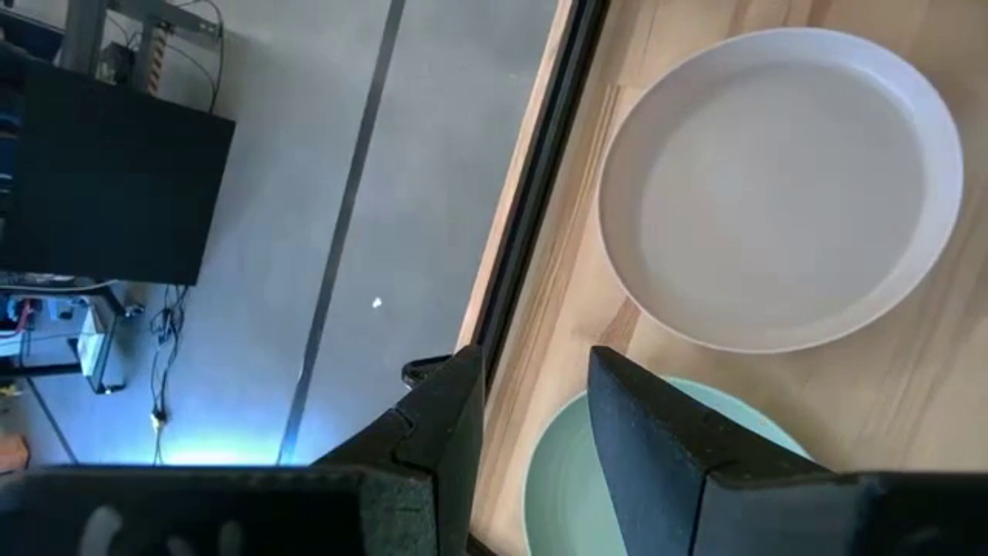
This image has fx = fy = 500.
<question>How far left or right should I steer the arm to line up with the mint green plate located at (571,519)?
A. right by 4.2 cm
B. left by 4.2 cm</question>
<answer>A</answer>
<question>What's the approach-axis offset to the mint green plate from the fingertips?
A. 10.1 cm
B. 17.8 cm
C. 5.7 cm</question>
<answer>B</answer>
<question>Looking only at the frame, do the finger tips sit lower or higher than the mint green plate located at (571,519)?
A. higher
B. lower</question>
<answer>A</answer>
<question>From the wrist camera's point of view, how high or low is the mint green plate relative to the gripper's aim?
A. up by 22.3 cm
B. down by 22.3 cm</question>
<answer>B</answer>
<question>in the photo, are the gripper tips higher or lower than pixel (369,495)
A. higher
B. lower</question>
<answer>A</answer>
